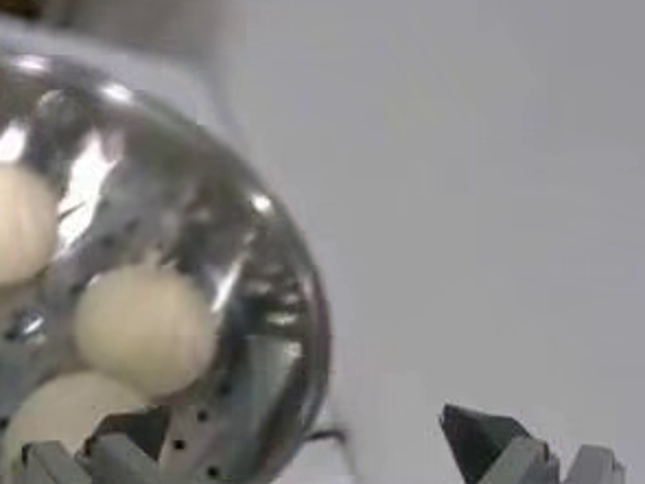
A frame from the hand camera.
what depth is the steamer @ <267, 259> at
In this image, the depth of the steamer @ <267, 259> is roughly 39.8 cm.
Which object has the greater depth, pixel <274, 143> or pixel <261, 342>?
Ranking pixel <274, 143> and pixel <261, 342> by depth, the farther comes out as pixel <274, 143>.
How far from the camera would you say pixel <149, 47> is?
As far as I can tell, pixel <149, 47> is 115.9 cm from the camera.
